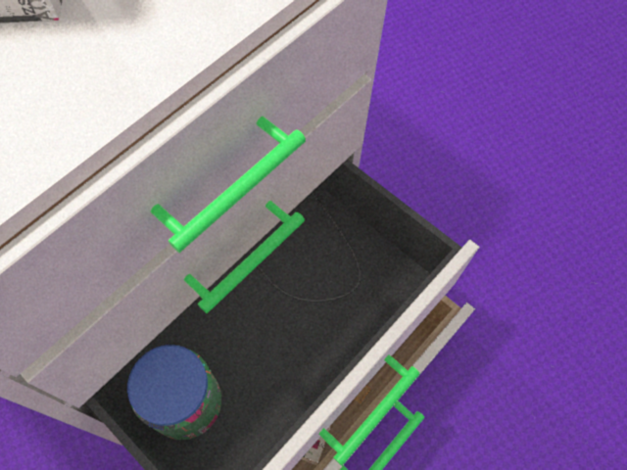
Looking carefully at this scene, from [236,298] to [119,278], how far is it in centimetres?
27.3

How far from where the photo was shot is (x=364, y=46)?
470 millimetres

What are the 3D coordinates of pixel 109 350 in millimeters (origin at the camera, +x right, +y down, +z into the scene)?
(-165, 93, 467)

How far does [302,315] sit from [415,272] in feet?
0.474

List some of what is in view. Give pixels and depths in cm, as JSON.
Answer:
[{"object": "jar", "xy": [174, 392], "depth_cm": 52.3}]

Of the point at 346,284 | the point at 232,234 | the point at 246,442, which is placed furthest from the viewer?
the point at 346,284

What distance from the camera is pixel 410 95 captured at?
38.64 inches

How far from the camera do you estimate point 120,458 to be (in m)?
0.722

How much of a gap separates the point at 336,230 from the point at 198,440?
0.938ft

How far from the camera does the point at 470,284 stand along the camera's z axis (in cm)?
83.5

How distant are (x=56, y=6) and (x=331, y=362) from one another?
17.26 inches

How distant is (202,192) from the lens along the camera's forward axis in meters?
0.418

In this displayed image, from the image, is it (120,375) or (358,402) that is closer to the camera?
(120,375)

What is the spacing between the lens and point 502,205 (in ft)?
2.929

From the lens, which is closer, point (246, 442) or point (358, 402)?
point (246, 442)

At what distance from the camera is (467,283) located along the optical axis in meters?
0.835

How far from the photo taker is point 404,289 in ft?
2.230

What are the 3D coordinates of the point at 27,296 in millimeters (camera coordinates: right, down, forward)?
(-167, 36, 337)
